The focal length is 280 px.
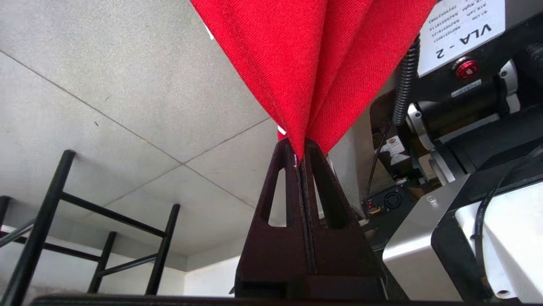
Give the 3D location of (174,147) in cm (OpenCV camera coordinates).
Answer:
(-27.3, -1.8, 79.0)

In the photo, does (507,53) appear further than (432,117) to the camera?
No

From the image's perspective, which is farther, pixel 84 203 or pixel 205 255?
pixel 205 255

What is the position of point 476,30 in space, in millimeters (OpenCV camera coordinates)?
(236, -140, 315)

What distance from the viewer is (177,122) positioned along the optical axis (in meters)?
0.71

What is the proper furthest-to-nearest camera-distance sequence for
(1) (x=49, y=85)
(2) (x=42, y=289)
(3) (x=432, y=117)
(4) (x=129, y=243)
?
(4) (x=129, y=243), (2) (x=42, y=289), (1) (x=49, y=85), (3) (x=432, y=117)

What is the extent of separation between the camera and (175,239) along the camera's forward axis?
4.189ft

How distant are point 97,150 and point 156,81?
1.019ft

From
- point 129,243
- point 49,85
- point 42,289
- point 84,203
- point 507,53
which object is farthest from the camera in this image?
point 129,243

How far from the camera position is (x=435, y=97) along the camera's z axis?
40.5 cm

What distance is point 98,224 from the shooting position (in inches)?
43.09

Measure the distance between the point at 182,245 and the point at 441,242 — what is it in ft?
4.18

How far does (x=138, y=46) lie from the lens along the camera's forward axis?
0.55 meters

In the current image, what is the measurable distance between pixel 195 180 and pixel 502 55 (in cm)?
82.1

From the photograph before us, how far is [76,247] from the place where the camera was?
105.4cm

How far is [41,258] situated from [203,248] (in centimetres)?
64.0

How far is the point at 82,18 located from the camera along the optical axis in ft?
1.65

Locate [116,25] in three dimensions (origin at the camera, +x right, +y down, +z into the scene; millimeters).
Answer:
(-288, -240, 517)

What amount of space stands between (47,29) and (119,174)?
0.46m

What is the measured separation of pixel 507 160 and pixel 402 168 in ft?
1.05

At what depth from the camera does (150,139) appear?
755 mm

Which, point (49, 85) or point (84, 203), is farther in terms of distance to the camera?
point (84, 203)

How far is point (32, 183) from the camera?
85.8cm
